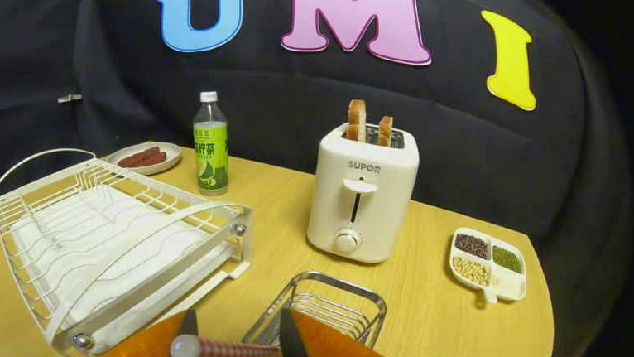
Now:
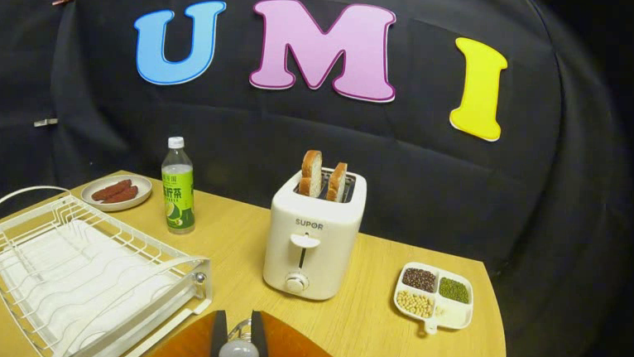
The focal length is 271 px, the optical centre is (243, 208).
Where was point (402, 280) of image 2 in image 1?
[455, 245]
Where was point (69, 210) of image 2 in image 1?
[92, 172]
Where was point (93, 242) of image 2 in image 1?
[117, 201]
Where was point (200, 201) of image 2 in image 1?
[234, 164]
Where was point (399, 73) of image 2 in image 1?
[432, 38]
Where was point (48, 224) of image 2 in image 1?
[70, 188]
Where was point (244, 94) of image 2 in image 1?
[276, 58]
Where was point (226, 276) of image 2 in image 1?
[265, 237]
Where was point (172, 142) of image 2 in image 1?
[204, 96]
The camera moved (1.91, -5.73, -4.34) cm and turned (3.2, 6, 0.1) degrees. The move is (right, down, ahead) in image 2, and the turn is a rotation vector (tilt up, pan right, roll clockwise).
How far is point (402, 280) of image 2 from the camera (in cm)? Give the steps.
Same point in image 1: (455, 245)
Lens distortion: too large to triangulate
Depth ≈ 38.8 cm
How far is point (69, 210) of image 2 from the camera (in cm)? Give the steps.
Same point in image 1: (92, 172)
Lens distortion: too large to triangulate
Depth ≈ 54.7 cm
